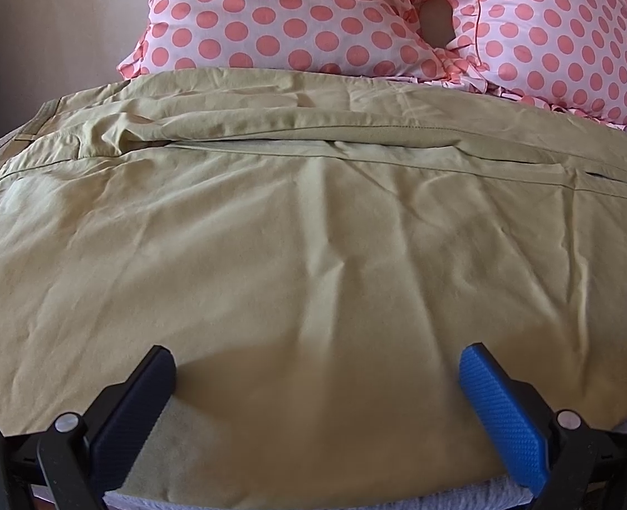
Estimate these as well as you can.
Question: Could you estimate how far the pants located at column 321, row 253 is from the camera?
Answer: ~0.156 metres

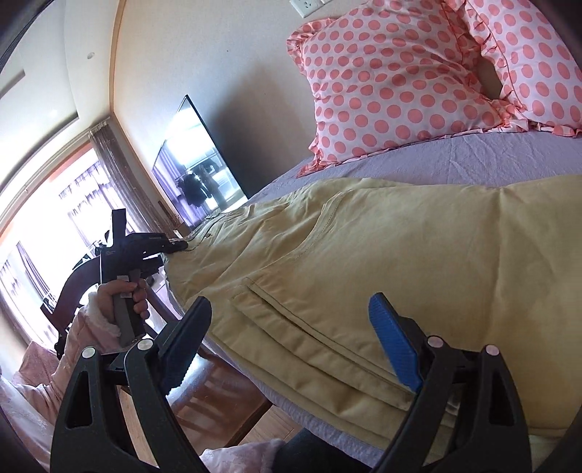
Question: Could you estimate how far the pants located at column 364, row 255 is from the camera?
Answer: ~0.172 metres

